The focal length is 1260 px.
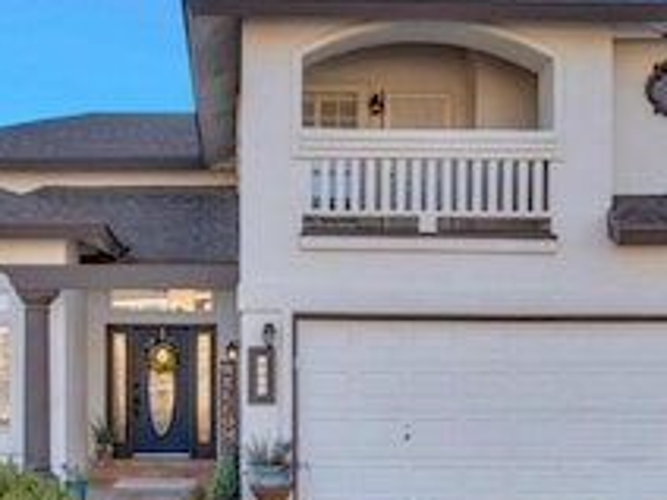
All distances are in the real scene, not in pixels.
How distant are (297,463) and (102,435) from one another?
4289 mm

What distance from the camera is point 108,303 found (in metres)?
16.9

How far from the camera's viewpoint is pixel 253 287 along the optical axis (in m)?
13.2

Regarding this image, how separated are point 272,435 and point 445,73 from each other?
4.90 m

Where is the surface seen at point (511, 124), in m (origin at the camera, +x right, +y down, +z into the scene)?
(2.04, -1.46, 14.78)

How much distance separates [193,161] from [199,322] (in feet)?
9.65

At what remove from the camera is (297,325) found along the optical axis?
1333 cm

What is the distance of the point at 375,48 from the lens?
49.2ft

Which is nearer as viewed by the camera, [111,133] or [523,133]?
[523,133]

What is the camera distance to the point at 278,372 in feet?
43.1

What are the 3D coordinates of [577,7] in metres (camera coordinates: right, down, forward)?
(2.50, -2.50, 13.24)

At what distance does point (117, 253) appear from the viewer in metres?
15.4

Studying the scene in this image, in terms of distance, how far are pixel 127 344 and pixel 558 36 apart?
7212 mm

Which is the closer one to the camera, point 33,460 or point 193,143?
point 33,460

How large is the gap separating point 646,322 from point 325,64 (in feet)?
15.5

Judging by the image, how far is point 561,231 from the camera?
13.5 meters

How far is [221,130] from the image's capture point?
17423mm

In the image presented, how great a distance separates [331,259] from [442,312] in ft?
4.21

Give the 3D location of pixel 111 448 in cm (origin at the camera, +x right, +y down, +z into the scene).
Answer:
(-297, 264, 1673)

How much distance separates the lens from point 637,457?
13652 millimetres
